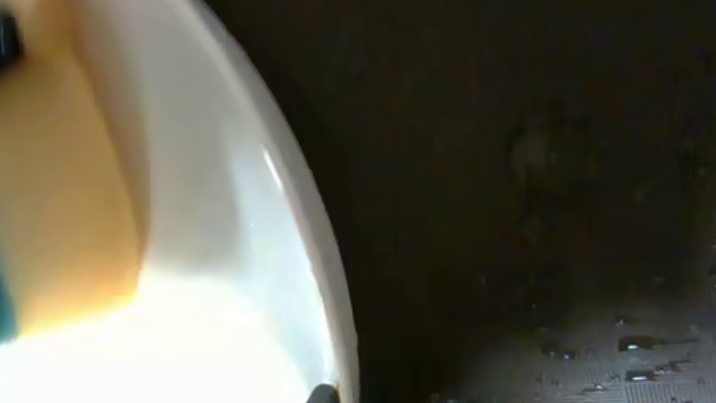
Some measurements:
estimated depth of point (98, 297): 0.101 m.
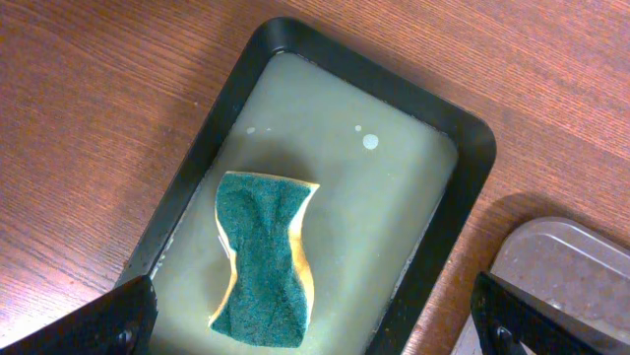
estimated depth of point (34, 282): 0.241 m.
